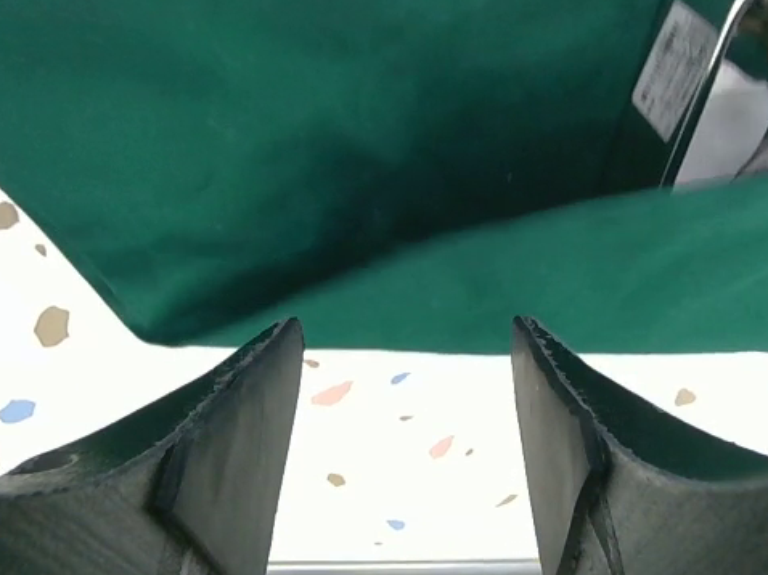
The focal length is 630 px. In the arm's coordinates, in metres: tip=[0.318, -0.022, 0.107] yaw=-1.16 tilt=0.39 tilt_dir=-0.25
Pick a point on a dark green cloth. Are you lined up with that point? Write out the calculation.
Dark green cloth: pixel (256, 65)
Spot straight below the gripper: (353, 161)
Gap right in the picture ≈ -0.029 m
Gap up in the picture ≈ 0.038 m
Picture right, in the arm's axes = (cos(yaw), sin(yaw)) = (cos(-1.16), sin(-1.16)) = (0.399, -0.917)
Picture up, in the arm's axes = (-sin(yaw), cos(yaw)) = (0.917, 0.399)
Move = gap right × picture right + gap up × picture up = -0.029 × (0.399, -0.917) + 0.038 × (0.917, 0.399) = (0.023, 0.042) m
Target = tip + move = (0.318, -0.022) + (0.023, 0.042) = (0.341, 0.020) m
Length of the move = √(0.023² + 0.042²) = 0.048 m
Lined up (within 0.02 m)? 0.048 ≥ 0.02, so no
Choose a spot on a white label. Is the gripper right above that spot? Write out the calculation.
White label: pixel (674, 73)
Spot straight below the gripper: (353, 161)
Gap right in the picture ≈ 0.111 m
Gap up in the picture ≈ 0.031 m
Picture right, in the arm's axes = (cos(yaw), sin(yaw)) = (cos(-1.16), sin(-1.16)) = (0.399, -0.917)
Picture up, in the arm's axes = (-sin(yaw), cos(yaw)) = (0.917, 0.399)
Move = gap right × picture right + gap up × picture up = 0.111 × (0.399, -0.917) + 0.031 × (0.917, 0.399) = (0.073, -0.089) m
Target = tip + move = (0.318, -0.022) + (0.073, -0.089) = (0.391, -0.111) m
Length of the move = √(0.073² + (-0.089)²) = 0.115 m
Lined up (within 0.02 m)? 0.115 ≥ 0.02, so no
